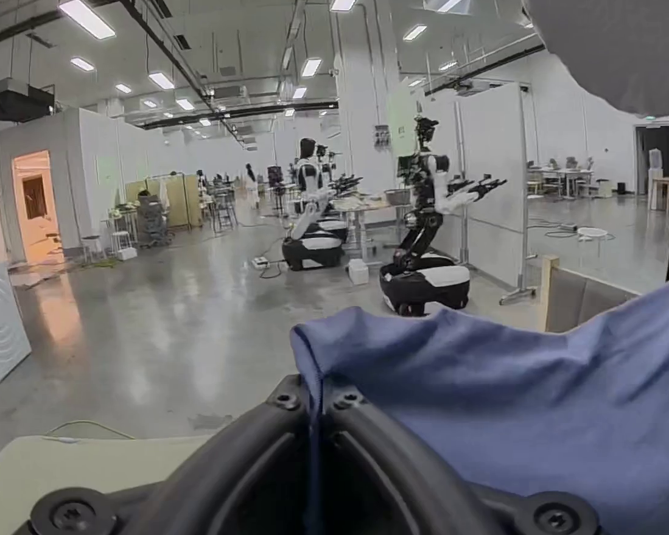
The scene depth at the spot at pixel 492,238 is 3.07 metres.
The distance from the camera to the spot at pixel 467,224 is 3.47 metres.
Judging by eye, the spot at pixel 486,304 is 2.77 metres from the camera.
